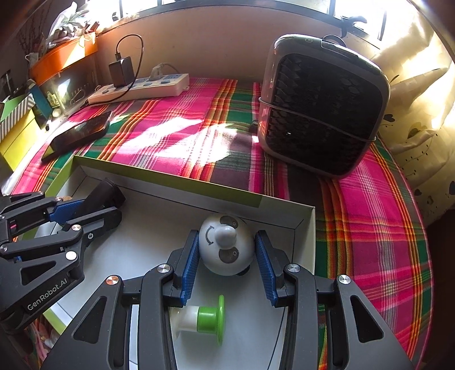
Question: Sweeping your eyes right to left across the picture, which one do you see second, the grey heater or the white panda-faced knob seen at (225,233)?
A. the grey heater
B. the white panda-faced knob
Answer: B. the white panda-faced knob

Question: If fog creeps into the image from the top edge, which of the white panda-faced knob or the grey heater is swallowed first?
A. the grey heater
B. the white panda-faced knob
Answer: A. the grey heater

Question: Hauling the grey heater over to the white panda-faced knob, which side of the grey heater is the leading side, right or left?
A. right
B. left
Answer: B. left

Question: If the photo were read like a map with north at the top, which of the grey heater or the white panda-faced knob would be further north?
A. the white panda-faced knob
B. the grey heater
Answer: B. the grey heater

